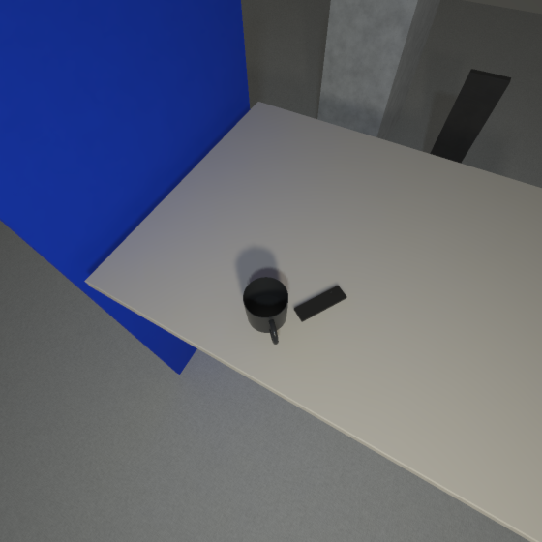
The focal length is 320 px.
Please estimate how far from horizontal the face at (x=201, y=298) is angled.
Approx. 0 degrees

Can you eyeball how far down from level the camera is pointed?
Approx. 59 degrees

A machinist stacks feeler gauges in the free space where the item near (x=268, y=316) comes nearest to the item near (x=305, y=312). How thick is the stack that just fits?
Approx. 1.4 cm

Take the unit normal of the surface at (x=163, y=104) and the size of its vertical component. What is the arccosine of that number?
Approx. 90 degrees

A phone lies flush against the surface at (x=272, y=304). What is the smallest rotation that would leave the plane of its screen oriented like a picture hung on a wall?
Approx. 90 degrees

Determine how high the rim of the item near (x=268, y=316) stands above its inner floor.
Approx. 7.0 cm

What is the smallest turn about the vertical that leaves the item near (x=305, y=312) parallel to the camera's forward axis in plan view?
Approx. 64 degrees

